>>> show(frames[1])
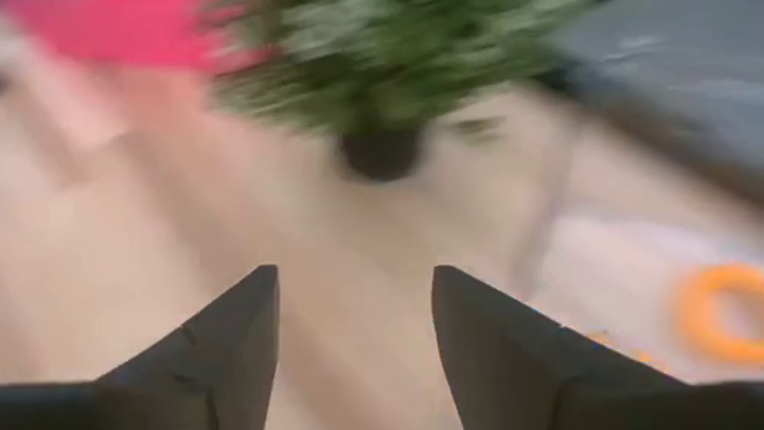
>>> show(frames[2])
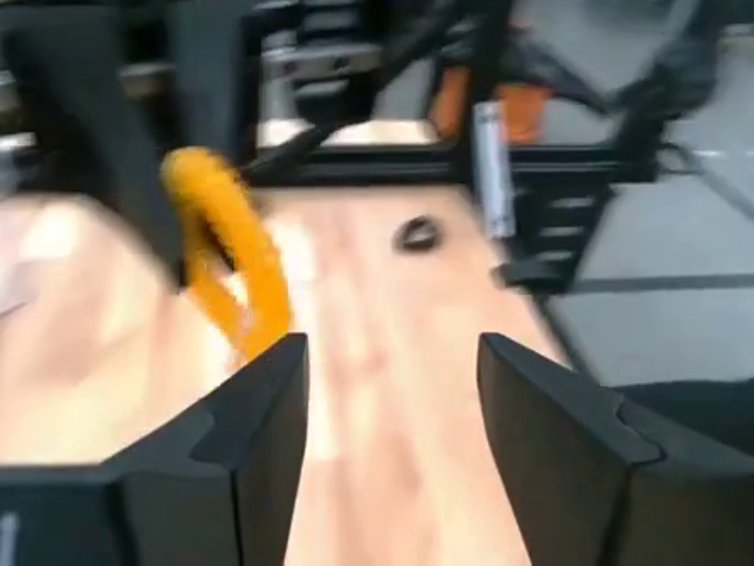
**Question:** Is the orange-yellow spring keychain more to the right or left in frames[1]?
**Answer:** Right.

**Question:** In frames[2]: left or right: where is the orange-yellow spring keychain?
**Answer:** Left.

